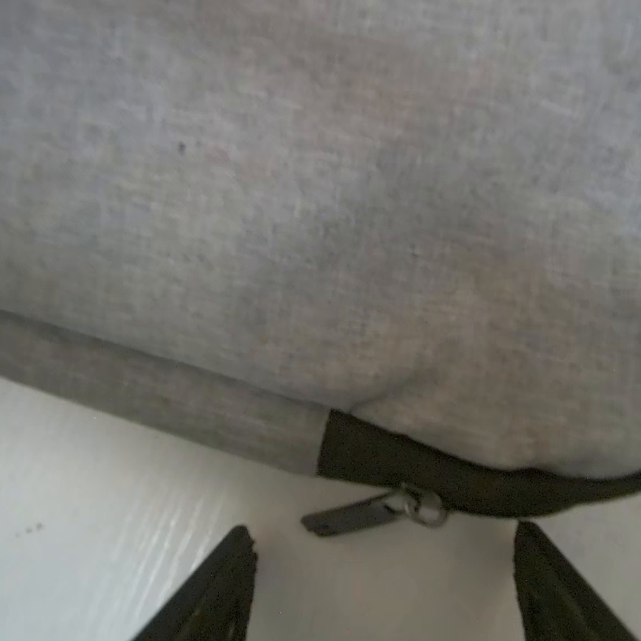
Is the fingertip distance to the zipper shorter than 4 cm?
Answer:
yes
